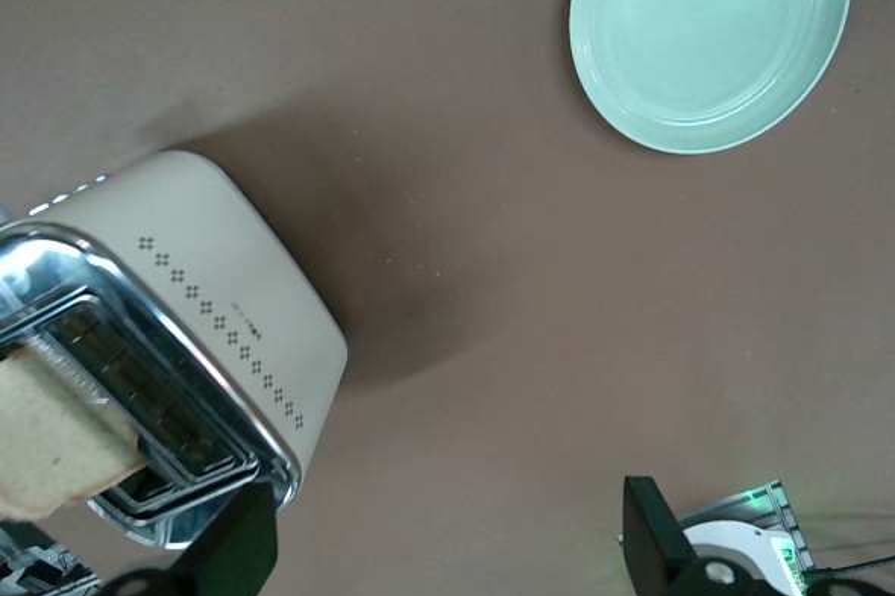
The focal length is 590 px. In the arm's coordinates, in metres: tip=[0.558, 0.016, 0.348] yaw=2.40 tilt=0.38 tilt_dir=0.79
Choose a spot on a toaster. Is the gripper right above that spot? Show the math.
Toaster: at (149, 282)
Where the gripper would land: (482, 150)
Error right in the image ≈ -0.196 m
Error up in the image ≈ -0.029 m
Image right, in the arm's axes = (cos(yaw), sin(yaw)) = (cos(2.40), sin(2.40)) = (-0.737, 0.675)
Image up, in the arm's axes = (-sin(yaw), cos(yaw)) = (-0.675, -0.737)
Move = error right × image right + error up × image up = -0.196 × (-0.737, 0.675) + (-0.029) × (-0.675, -0.737) = (0.164, -0.111) m
Goal = tip + move = (0.558, 0.016) + (0.164, -0.111) = (0.722, -0.095) m
Distance to move = √(0.164² + (-0.111)²) = 0.198 m
Lined up (within 0.02 m)? 0.198 ≥ 0.02, so no
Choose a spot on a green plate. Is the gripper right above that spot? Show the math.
Green plate: at (709, 6)
Where the gripper would land: (482, 150)
Error right in the image ≈ 0.171 m
Error up in the image ≈ 0.106 m
Image right, in the arm's axes = (cos(yaw), sin(yaw)) = (cos(2.40), sin(2.40)) = (-0.737, 0.675)
Image up, in the arm's axes = (-sin(yaw), cos(yaw)) = (-0.675, -0.737)
Move = error right × image right + error up × image up = 0.171 × (-0.737, 0.675) + 0.106 × (-0.675, -0.737) = (-0.198, 0.037) m
Goal = tip + move = (0.558, 0.016) + (-0.198, 0.037) = (0.360, 0.053) m
Distance to move = √((-0.198)² + 0.037²) = 0.201 m
Lined up (within 0.02 m)? 0.201 ≥ 0.02, so no
